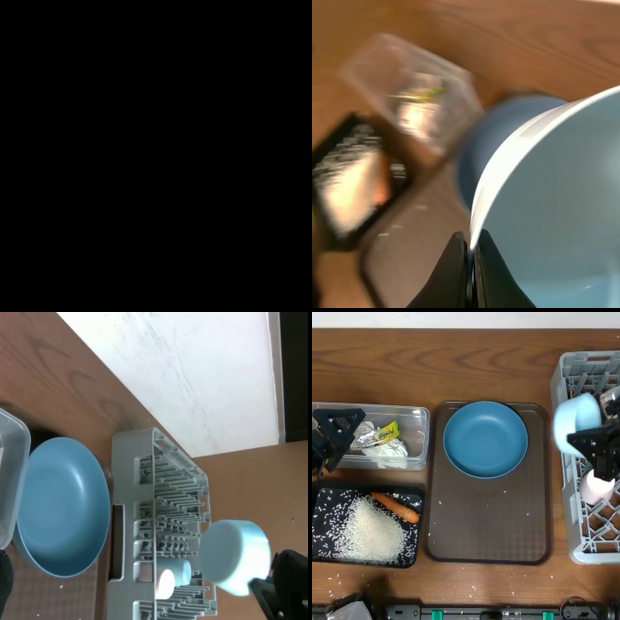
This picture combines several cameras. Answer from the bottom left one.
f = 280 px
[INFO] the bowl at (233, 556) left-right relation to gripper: right
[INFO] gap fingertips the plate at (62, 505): 38.8 cm
